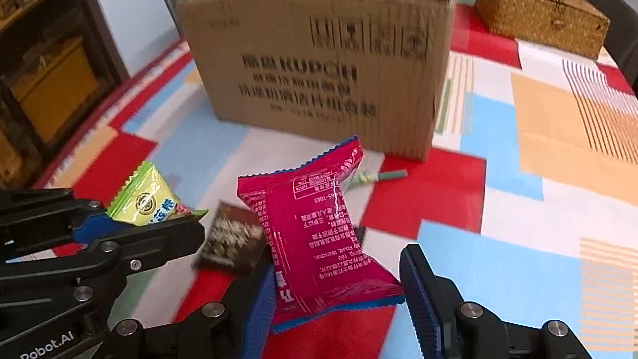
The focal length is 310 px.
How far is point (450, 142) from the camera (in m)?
0.29
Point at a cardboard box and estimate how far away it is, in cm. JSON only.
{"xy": [333, 47], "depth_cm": 20.5}
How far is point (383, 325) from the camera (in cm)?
18.3
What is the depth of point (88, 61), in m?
0.80
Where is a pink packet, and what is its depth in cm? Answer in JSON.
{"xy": [322, 267], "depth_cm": 10.3}
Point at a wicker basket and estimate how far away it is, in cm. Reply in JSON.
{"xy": [515, 5], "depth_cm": 39.9}
